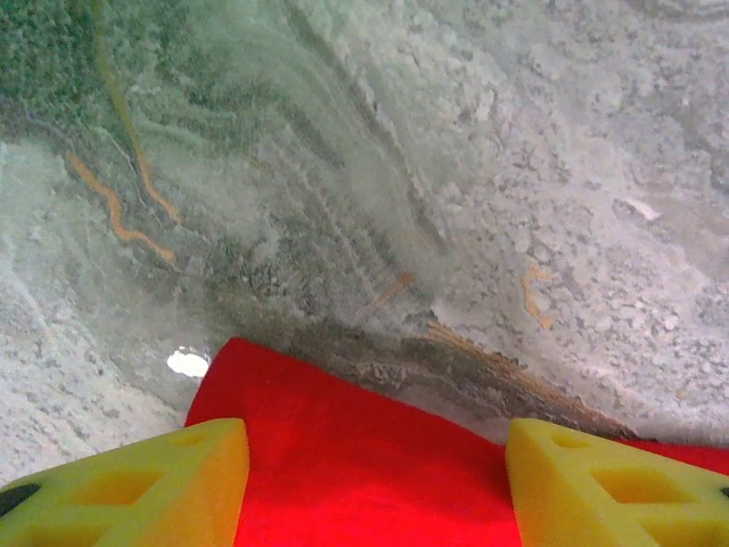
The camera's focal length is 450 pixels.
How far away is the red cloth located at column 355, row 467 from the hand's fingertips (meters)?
0.007
